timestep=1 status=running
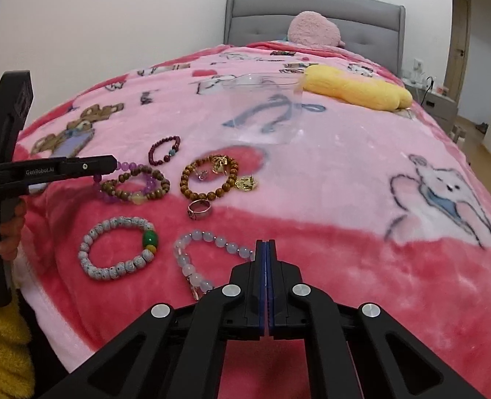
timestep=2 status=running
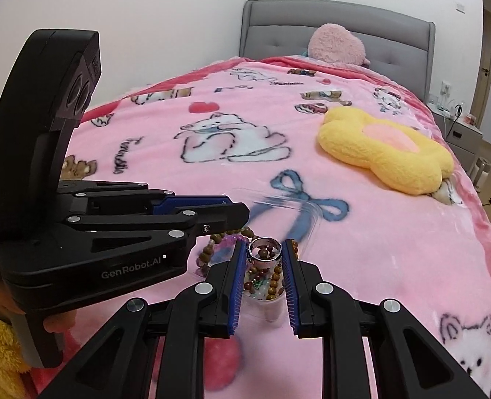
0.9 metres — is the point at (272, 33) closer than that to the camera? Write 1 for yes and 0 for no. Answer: 0
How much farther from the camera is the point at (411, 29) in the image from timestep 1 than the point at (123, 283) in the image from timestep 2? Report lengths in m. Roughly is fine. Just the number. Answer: 0.98
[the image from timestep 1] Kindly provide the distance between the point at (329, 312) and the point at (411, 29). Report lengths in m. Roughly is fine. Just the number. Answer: 2.18
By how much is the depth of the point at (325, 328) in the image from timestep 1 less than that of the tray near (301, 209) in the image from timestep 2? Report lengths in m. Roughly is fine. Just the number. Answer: 0.22
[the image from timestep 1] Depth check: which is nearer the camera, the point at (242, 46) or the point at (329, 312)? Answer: point at (329, 312)
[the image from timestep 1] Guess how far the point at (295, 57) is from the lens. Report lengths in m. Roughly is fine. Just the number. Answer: 1.14
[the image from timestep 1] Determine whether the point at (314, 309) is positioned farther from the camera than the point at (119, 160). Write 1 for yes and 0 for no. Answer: 0
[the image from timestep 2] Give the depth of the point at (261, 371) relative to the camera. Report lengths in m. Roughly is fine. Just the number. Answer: 0.14
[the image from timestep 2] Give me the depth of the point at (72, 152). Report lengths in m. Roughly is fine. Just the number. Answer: 0.43
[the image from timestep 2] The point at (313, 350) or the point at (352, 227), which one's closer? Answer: point at (313, 350)
